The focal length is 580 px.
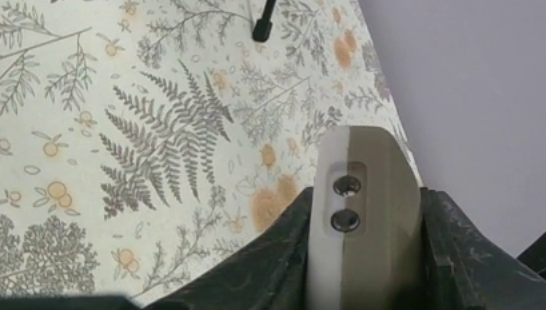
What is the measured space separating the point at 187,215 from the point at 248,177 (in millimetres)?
82

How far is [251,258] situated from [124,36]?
358mm

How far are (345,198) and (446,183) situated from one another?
2.525ft

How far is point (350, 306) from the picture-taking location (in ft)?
0.318

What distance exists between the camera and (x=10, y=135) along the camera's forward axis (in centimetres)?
34.4

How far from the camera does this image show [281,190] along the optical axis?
1.759ft

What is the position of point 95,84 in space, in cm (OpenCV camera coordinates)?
(-11.1, -4.6, 39.8)

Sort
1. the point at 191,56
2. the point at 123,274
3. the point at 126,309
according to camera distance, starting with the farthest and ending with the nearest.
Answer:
the point at 191,56 → the point at 123,274 → the point at 126,309

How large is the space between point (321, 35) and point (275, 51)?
0.112m

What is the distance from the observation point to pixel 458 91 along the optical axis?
78.5 centimetres

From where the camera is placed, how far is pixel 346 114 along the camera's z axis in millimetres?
681

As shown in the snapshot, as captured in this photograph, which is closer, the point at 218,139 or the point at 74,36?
the point at 74,36

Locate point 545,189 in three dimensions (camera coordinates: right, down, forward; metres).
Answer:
(0.387, 0.050, 0.765)

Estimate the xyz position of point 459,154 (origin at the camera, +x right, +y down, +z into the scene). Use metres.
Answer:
(0.275, 0.000, 0.812)

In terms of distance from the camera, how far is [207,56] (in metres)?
0.497

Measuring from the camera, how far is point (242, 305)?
7.8 centimetres

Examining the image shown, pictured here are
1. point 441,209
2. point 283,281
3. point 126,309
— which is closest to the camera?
point 126,309

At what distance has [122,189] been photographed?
395 millimetres

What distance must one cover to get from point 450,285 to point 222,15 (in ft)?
1.549

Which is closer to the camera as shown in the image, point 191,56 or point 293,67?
point 191,56

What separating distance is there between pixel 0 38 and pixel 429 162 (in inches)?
24.59

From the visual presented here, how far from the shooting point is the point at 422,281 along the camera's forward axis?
0.107 meters
